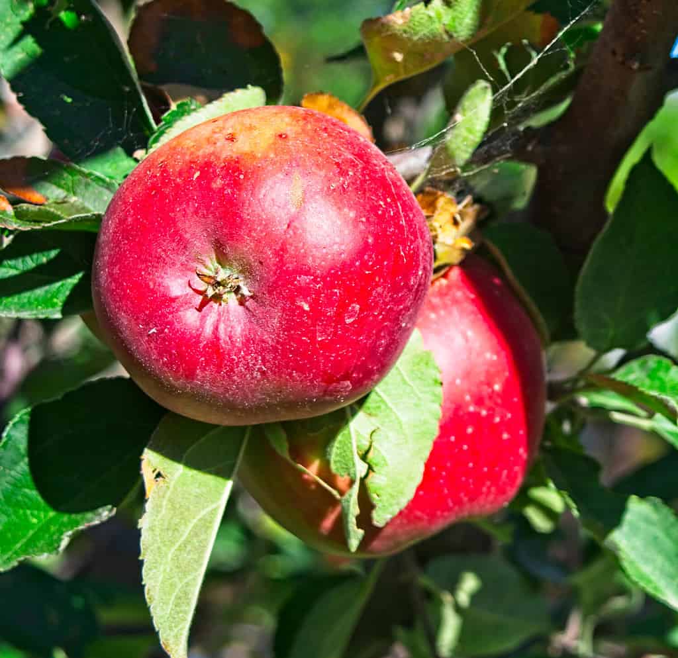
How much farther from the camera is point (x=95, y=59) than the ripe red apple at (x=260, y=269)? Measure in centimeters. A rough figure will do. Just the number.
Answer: 6
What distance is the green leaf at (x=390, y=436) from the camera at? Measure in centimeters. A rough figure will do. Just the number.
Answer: 34
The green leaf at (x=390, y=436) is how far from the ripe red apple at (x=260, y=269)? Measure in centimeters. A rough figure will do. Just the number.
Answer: 6
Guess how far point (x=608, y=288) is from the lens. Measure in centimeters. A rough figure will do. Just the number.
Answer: 39
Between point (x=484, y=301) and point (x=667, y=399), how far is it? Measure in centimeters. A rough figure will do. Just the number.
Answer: 6
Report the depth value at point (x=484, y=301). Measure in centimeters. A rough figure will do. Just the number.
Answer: 37
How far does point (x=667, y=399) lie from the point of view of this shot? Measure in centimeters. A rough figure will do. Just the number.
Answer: 35
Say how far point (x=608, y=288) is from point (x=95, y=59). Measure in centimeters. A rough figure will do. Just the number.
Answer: 16
